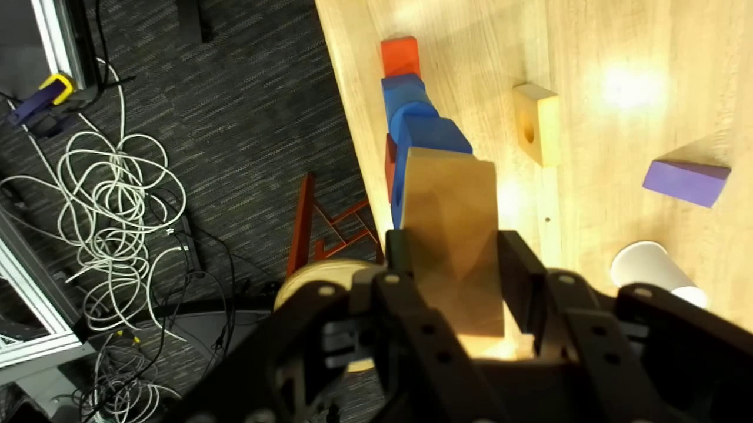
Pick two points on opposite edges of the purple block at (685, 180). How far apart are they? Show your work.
True size ≈ 4.5 cm
Endpoints: (680, 198), (691, 163)
Size in pixels = √((691 − 680)² + (198 − 163)²) = 37 px
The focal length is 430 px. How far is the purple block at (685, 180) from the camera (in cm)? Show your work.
Distance from the camera = focal length × true size ÷ size in pixels = 430 × 4.5 ÷ 37 = 52.3 cm
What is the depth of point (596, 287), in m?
0.628
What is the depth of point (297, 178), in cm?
154.9
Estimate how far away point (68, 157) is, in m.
1.469
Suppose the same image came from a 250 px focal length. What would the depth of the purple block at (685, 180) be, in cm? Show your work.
Distance from the camera = focal length × true size ÷ size in pixels = 250 × 4.5 ÷ 37 = 30.4 cm
